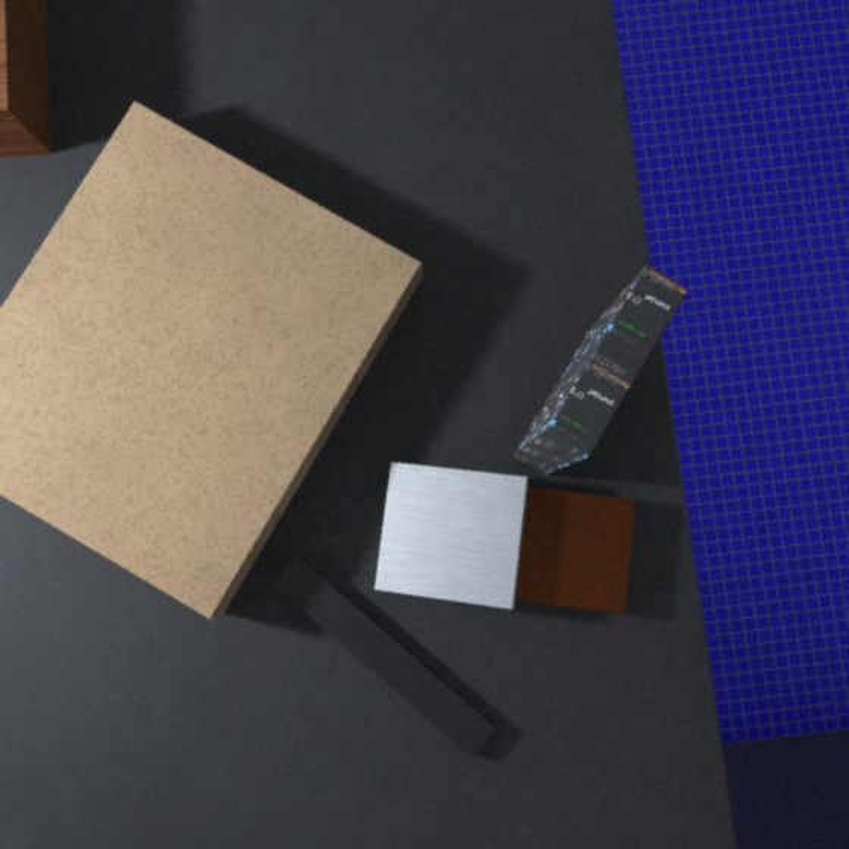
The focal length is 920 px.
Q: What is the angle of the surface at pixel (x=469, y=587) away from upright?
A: 76°
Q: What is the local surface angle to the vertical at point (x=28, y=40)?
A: 0°
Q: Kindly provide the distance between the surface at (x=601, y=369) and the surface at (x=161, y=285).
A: 27.8 cm
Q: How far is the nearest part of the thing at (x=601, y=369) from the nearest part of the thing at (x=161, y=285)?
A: 10.8 cm
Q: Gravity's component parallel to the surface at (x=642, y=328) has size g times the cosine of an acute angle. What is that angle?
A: 90°
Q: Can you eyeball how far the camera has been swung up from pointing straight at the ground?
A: 7°
